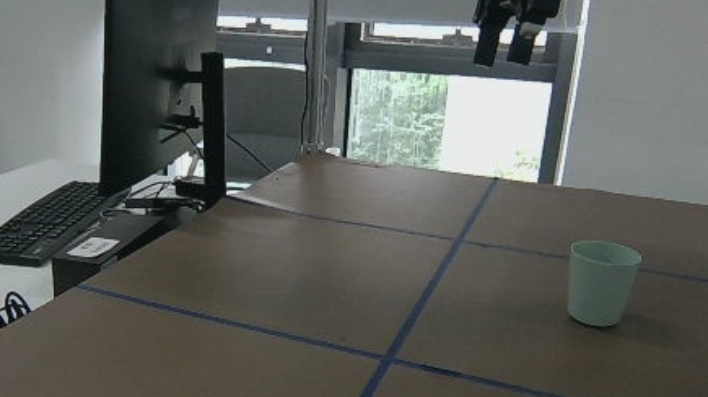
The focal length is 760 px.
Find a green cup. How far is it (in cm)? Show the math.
Location: (601, 275)
Opposite edges: (602, 326), (606, 242)
Size in pixels = √((606 − 602)² + (326 − 242)²) = 84 px
Actual size ≈ 10.4 cm
Depth = focal length × actual size / size in pixels = 760 × 10.4 / 84 = 94.1 cm
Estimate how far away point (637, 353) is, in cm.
82.7
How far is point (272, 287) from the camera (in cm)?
94.8
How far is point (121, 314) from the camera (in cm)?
86.3
